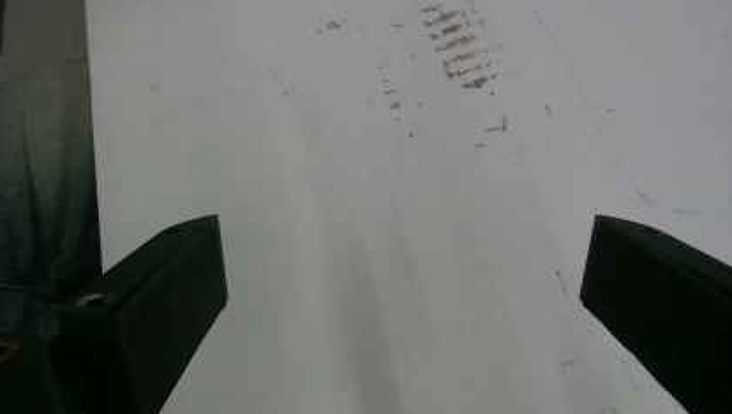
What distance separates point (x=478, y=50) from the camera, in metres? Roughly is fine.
0.25 metres.
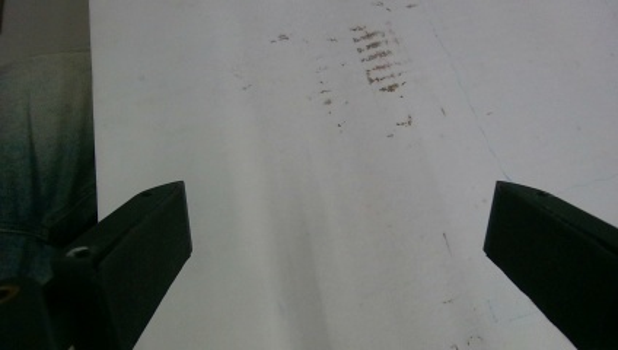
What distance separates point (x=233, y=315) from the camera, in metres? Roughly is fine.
0.21 metres.
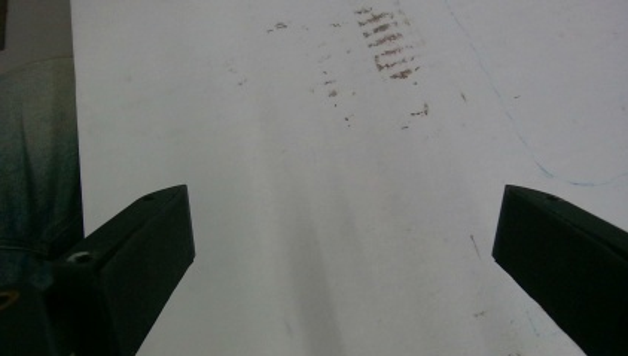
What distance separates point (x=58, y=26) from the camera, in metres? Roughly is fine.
1.10 metres.
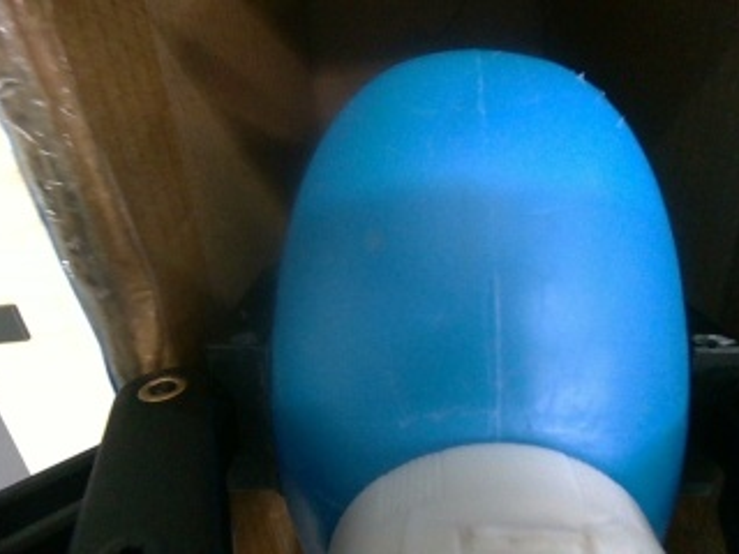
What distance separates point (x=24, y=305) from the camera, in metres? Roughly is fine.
0.26 metres.
